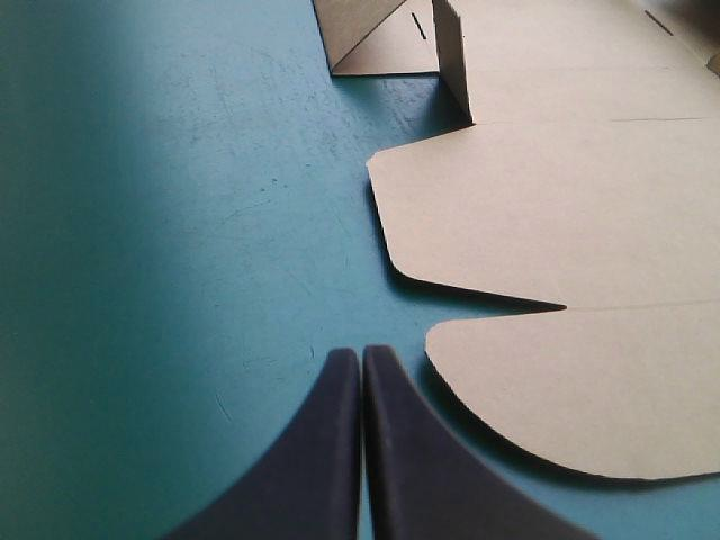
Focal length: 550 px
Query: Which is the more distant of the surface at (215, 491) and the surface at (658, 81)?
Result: The surface at (658, 81)
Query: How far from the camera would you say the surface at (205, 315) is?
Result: 32.5 centimetres
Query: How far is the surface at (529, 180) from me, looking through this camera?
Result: 42.4 centimetres
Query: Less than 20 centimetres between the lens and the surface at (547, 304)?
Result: No
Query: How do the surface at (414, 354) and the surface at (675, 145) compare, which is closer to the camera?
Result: The surface at (414, 354)
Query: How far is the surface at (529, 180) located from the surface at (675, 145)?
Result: 14.1 centimetres
